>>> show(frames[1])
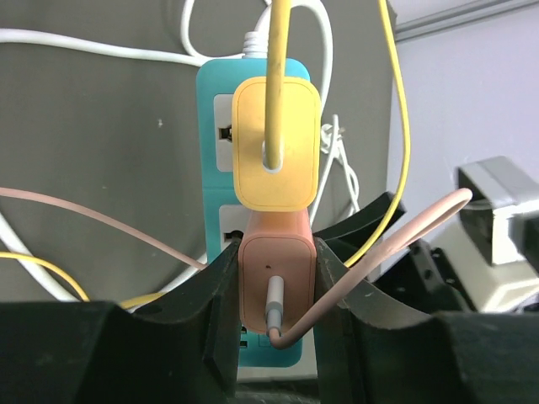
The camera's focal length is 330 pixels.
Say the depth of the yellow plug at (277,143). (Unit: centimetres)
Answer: 9.9
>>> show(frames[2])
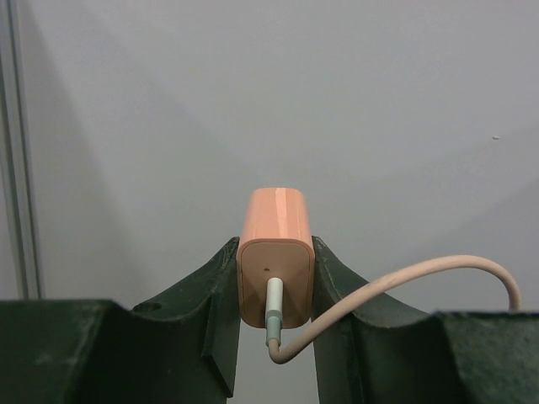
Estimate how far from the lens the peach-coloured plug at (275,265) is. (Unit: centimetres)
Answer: 11.7
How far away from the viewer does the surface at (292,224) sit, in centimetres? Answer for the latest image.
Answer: 12.3
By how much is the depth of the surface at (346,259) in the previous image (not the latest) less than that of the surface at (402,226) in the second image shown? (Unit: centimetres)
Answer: 36.5
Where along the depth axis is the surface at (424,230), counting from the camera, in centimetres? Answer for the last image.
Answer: 59.8
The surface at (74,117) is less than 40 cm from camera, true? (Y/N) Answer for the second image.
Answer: N
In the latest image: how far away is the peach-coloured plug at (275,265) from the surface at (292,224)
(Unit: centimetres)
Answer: 1.7
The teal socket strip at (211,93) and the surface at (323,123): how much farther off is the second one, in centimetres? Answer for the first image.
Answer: 33.1
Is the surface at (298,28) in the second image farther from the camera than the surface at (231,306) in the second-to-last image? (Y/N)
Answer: Y
